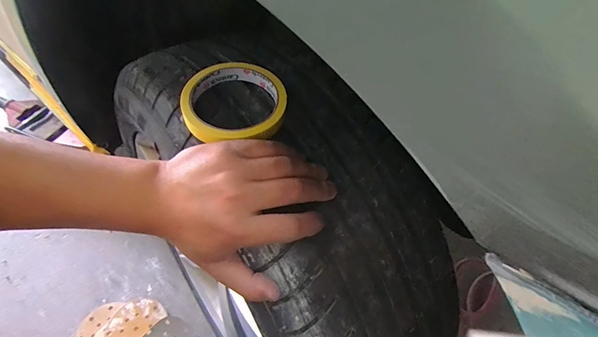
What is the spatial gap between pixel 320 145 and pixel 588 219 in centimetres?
22.9

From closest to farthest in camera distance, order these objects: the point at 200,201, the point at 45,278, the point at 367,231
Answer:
the point at 200,201
the point at 367,231
the point at 45,278

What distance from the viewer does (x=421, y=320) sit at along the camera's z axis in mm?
328

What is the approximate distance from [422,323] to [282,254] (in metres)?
0.16

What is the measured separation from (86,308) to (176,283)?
223 mm

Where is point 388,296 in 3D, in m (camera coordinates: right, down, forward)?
(0.081, 0.116, 0.311)

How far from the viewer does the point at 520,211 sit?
0.397ft

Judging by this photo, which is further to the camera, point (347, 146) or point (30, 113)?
point (30, 113)

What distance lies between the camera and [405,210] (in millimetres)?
336

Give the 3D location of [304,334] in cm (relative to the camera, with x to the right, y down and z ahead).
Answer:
(0.5, 13.5, 27.9)

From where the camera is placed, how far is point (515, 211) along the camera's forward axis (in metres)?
0.12

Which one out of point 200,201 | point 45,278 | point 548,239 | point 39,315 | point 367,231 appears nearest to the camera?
point 548,239

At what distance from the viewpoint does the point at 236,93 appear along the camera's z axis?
1.090 ft

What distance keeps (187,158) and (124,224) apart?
0.07 m

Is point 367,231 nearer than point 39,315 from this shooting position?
Yes

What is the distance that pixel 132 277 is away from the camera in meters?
0.96

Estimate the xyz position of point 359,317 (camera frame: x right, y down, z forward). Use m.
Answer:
(0.051, 0.127, 0.294)

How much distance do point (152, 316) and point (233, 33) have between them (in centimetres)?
77.8

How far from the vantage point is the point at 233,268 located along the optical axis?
10.40 inches

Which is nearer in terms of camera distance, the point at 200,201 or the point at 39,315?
the point at 200,201

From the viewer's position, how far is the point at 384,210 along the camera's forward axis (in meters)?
0.32

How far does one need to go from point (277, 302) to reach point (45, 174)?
0.20 meters

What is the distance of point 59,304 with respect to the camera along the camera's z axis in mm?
900
